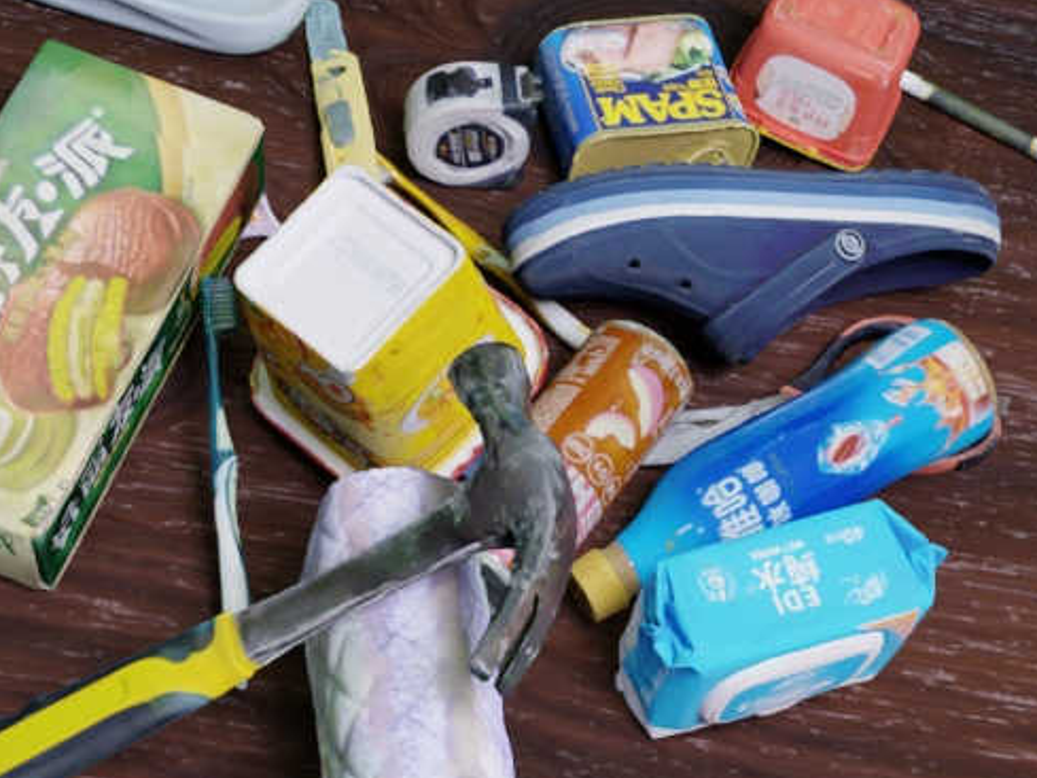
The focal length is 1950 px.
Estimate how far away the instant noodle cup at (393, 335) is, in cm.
86.5
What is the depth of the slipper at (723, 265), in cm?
95.8
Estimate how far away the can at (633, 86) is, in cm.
102.2
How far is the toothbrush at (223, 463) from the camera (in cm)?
86.7
